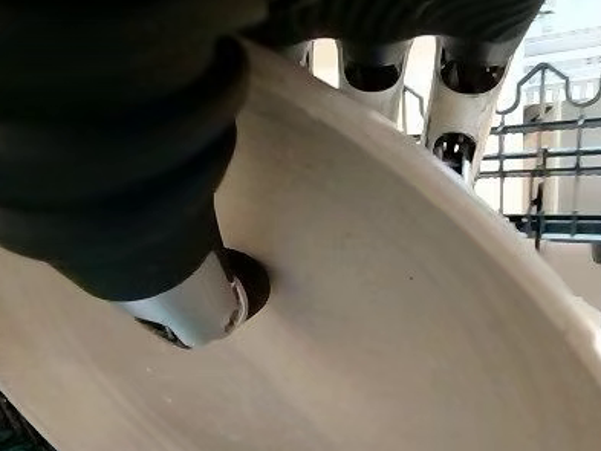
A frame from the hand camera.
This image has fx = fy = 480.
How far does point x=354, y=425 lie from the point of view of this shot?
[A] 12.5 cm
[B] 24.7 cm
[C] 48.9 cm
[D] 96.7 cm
A
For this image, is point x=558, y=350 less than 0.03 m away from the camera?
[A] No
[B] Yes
A
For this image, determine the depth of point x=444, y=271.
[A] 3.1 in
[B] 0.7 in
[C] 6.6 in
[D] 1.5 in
A
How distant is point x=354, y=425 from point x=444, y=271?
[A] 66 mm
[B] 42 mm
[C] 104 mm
A
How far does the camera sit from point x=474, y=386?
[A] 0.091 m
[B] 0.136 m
A
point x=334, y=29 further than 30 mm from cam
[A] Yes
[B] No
A
